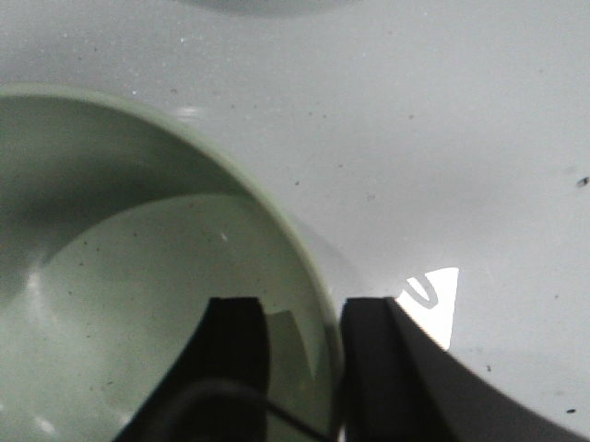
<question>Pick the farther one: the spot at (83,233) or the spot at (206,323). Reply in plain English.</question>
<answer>The spot at (83,233).</answer>
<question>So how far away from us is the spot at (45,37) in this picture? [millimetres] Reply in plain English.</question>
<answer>Maybe 155mm.</answer>
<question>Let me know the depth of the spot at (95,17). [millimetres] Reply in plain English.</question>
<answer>It's about 153mm away.</answer>
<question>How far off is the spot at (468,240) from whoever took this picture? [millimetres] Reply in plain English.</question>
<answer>Around 158mm.</answer>
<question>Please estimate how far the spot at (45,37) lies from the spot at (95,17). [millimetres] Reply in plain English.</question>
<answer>roughly 19mm</answer>
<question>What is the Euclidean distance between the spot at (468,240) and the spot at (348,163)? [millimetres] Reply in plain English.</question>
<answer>roughly 49mm</answer>
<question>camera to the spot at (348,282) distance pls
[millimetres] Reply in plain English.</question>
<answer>Estimated at 162mm.</answer>
